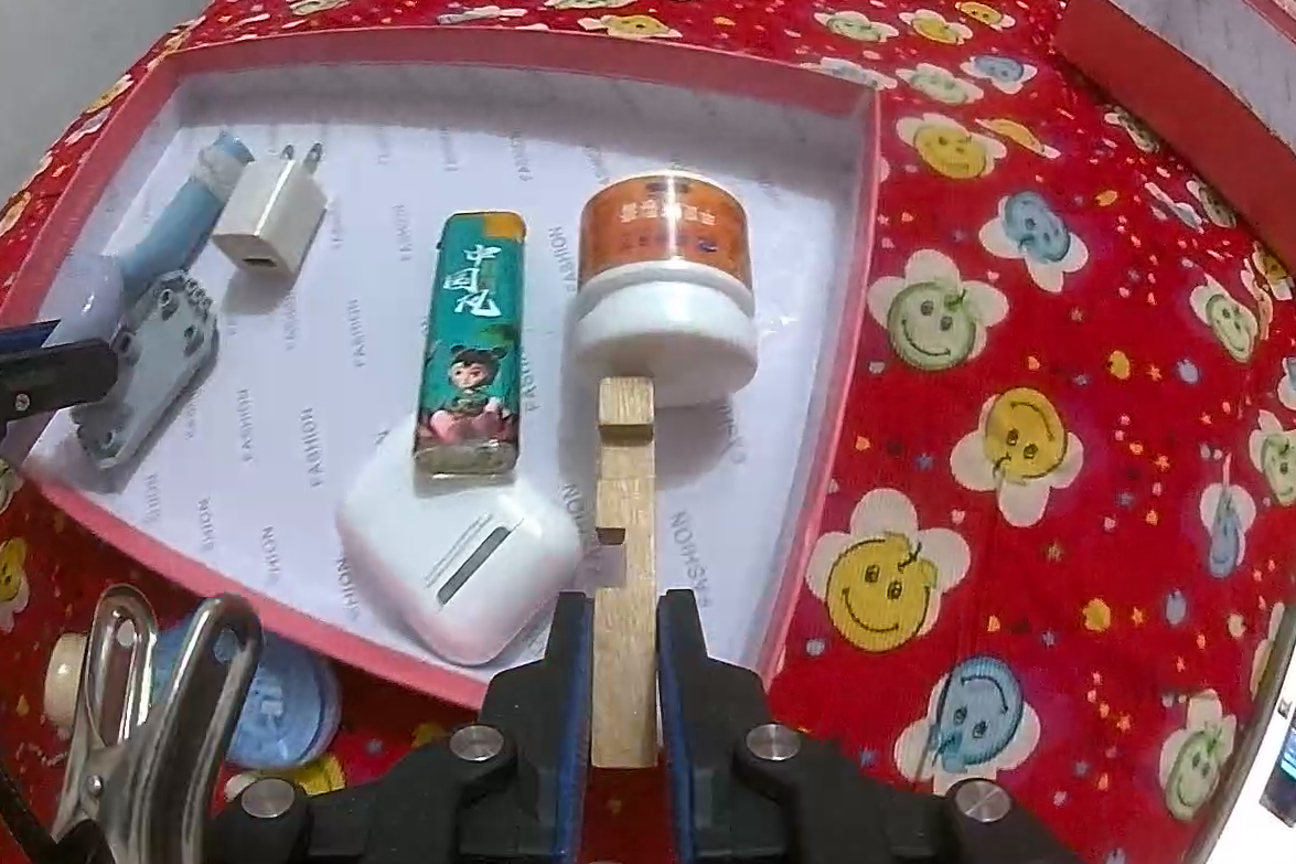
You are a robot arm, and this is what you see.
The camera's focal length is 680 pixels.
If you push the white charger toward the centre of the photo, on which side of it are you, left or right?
left

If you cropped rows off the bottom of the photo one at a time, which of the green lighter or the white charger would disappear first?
the green lighter

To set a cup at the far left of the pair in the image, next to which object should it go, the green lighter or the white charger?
the white charger

